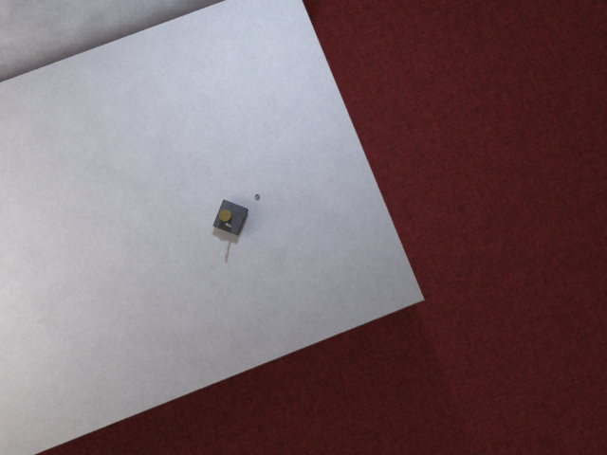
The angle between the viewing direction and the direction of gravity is 5°.
